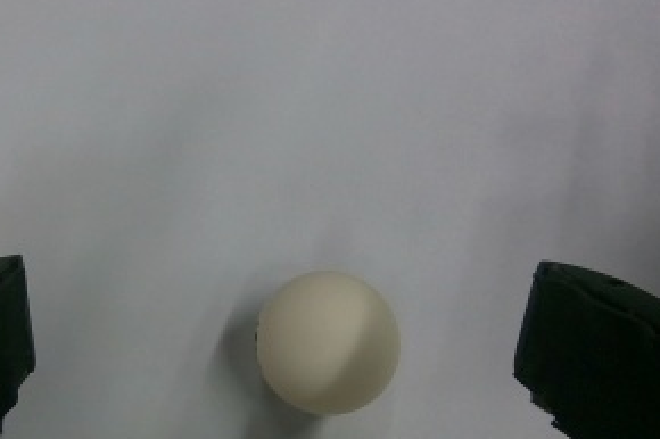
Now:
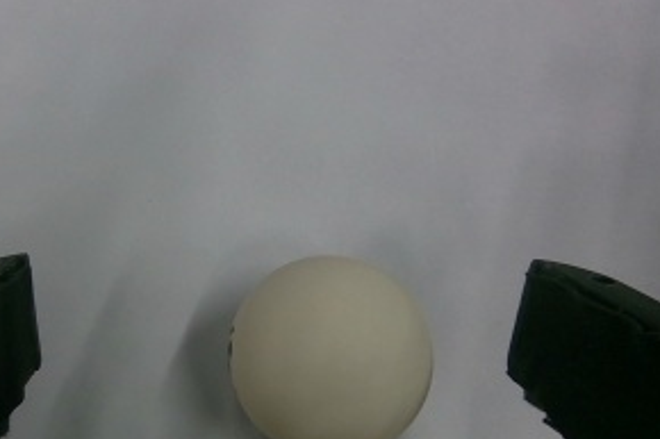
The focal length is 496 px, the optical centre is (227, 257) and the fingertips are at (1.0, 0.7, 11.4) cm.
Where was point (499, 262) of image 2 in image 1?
[465, 279]
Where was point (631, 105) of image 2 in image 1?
[572, 155]
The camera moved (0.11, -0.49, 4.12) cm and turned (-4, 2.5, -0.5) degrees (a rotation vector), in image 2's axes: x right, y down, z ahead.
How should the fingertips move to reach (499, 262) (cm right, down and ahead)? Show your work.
Same point in image 1: (465, 279)
Lens distortion: small
Without the rotation = (465, 279) rotated by (4, -2.5, 0.5) degrees = (439, 246)
Parallax in x = 439 - 499 = -60 px
Pixels from centre = 439 - 227 = 212 px
Depth = (focal length * move right - pixels from centre * move ahead) / parallax = (496 * 0.11 - 212 * 4.12) / (-60) = (54.56 - 873.44) / (-60) = -818.88 / (-60) = 13.6 cm
Right of the camera = (x - centre x) * depth / focal length = (499 - 227) * 13.6 / 496 = 7.5 cm
Down from the camera = (y - centre y) * depth / focal length = (262 - 257) * 13.6 / 496 = 0.1 cm
From the fingertips = (right, down, depth) - fingertips = (7.5, 0.1, 13.6) - (1.0, 0.7, 11.4) = (6.5, -0.6, 2.2) cm
If I closed now, would that point be between the fingertips? no
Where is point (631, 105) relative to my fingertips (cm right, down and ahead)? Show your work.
Same point in image 1: (572, 155)
Lens distortion: small
Without the rotation = (572, 155) rotated by (4, -2.5, 0.5) degrees = (547, 125)
Parallax in x = 547 - 631 = -84 px
Pixels from centre = 547 - 227 = 320 px
Depth = (focal length * move right - pixels from centre * move ahead) / parallax = (496 * 0.11 - 320 * 4.12) / (-84) = (54.56 - 1318.4) / (-84) = -1263.84 / (-84) = 15.0 cm
Right of the camera = (x - centre x) * depth / focal length = (631 - 227) * 15.0 / 496 = 12.2 cm
Down from the camera = (y - centre y) * depth / focal length = (105 - 257) * 15.0 / 496 = -4.6 cm
From the fingertips = (right, down, depth) - fingertips = (12.2, -4.6, 15.0) - (1.0, 0.7, 11.4) = (11.2, -5.3, 3.6) cm
If I closed now, would that point be between the fingertips? no
